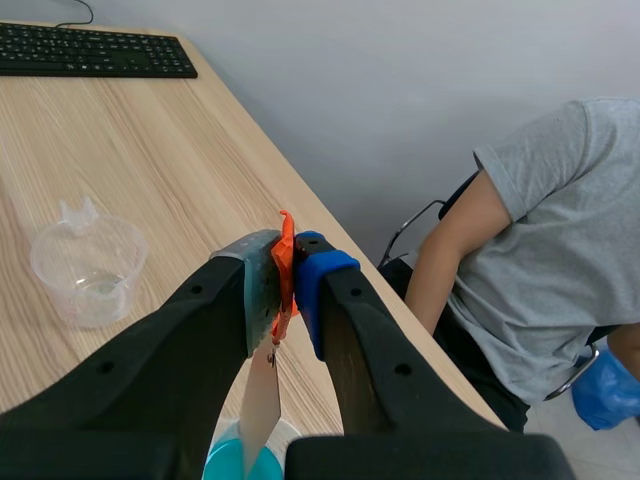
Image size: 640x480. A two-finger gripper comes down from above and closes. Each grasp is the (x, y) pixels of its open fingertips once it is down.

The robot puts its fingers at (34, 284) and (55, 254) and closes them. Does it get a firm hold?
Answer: No

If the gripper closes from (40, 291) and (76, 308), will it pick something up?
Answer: No

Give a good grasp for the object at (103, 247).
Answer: [[21, 271], [68, 266]]

